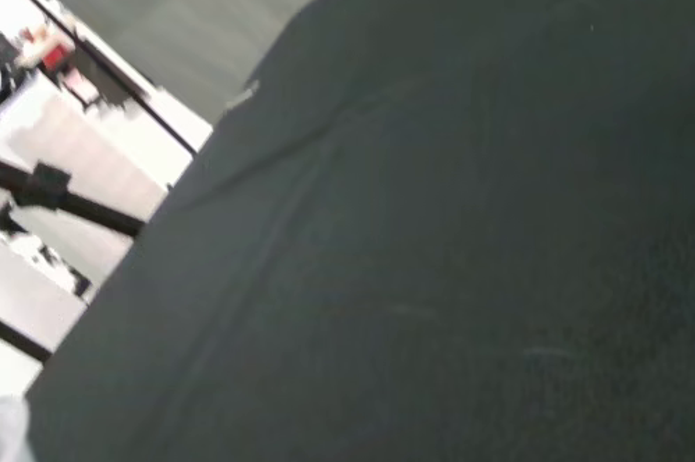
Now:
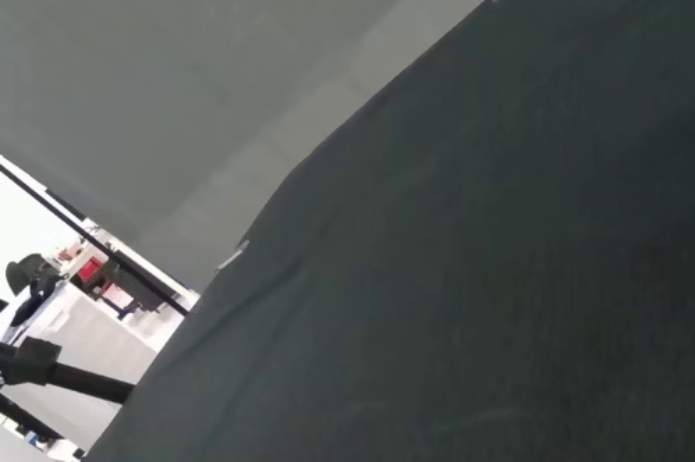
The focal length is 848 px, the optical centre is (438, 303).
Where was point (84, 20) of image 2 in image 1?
out of view
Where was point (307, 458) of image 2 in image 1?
[352, 348]
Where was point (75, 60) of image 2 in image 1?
out of view
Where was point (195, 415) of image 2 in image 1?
[222, 273]
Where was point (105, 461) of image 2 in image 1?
[123, 297]
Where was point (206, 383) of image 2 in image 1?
[230, 240]
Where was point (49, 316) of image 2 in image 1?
[22, 111]
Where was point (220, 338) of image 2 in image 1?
[240, 193]
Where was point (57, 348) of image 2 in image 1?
[68, 177]
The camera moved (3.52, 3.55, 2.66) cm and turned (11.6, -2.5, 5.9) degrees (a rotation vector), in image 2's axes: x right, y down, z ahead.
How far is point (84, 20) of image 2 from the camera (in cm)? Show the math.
Same point in image 1: out of view, so can't triangulate
Depth by eye ≈ 166.4 cm
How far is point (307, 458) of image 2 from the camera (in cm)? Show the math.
Same point in image 1: (352, 348)
Lens distortion: small
With the camera's turn undone = (352, 348) rotated by (-11.6, 2.5, -5.9) degrees = (401, 531)
Parallax in x = 401 − 307 = 94 px
Pixels from centre = 401 − 438 = -37 px
Depth = (focal length × move right − pixels from centre × move ahead) / parallax = (848 × 3.52 − (-37) × 2.66) / 94 = (2984.96 − (-98.42)) / 94 = 3083.38 / 94 = 32.8 cm
